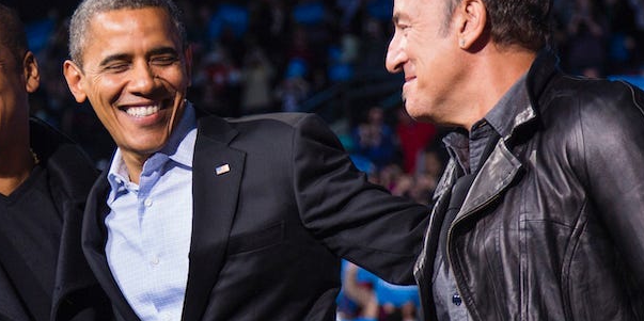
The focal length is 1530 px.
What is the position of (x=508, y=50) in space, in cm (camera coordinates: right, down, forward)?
(27, -16, 222)

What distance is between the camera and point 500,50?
2217 millimetres

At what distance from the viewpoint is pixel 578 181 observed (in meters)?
2.01

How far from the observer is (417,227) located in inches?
96.2

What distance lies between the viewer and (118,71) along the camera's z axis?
262 centimetres

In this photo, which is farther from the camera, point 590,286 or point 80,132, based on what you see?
point 80,132

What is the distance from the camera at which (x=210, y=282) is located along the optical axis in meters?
2.50

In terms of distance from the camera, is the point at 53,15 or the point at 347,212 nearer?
the point at 347,212

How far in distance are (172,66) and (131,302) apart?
0.41 meters

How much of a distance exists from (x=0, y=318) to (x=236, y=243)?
0.47m

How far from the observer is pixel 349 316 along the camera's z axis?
870cm

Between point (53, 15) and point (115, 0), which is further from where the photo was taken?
point (53, 15)

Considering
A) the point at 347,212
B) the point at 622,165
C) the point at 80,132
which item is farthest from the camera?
the point at 80,132

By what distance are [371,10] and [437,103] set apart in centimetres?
1165

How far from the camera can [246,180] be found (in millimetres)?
2578

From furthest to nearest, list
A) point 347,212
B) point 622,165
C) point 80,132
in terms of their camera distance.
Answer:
point 80,132
point 347,212
point 622,165

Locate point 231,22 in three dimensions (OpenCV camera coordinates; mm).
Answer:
(-898, -1360, 15179)

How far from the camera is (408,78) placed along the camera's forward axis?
230 cm

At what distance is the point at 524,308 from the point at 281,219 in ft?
2.07

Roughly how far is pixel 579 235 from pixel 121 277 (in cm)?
92

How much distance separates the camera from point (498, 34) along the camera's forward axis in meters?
2.21

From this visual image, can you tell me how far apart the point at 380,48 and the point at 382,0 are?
2.40 feet

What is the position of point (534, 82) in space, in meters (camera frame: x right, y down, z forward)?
(0.29, -0.11, 2.13)
